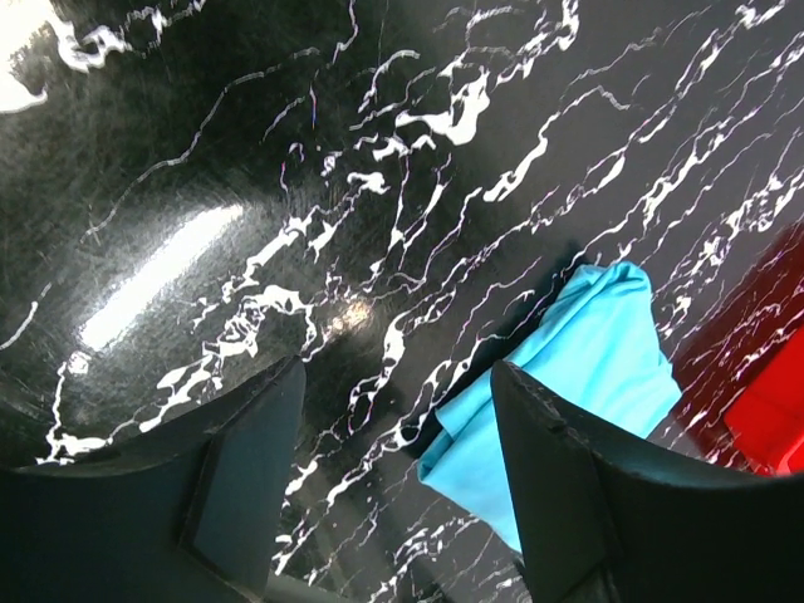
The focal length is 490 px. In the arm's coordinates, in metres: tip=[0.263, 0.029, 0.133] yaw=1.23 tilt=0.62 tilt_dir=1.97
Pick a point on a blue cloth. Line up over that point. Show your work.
Blue cloth: pixel (593, 351)
Where the gripper would land: (285, 246)
Offset right in the image: about 0.212 m
Offset up in the image: about -0.103 m
Image right, in the arm's axes = (cos(yaw), sin(yaw)) = (cos(1.23), sin(1.23)) = (0.334, 0.942)
Image up, in the arm's axes = (-sin(yaw), cos(yaw)) = (-0.942, 0.334)
Move = offset right * image right + offset up * image up = 0.212 * (0.334, 0.942) + (-0.103) * (-0.942, 0.334) = (0.168, 0.165) m
Goal = tip + move = (0.263, 0.029) + (0.168, 0.165) = (0.431, 0.194) m
Distance to move = sqrt(0.168^2 + 0.165^2) = 0.235 m
Already lined up (within 0.02 m)? 0.235 >= 0.02, so no
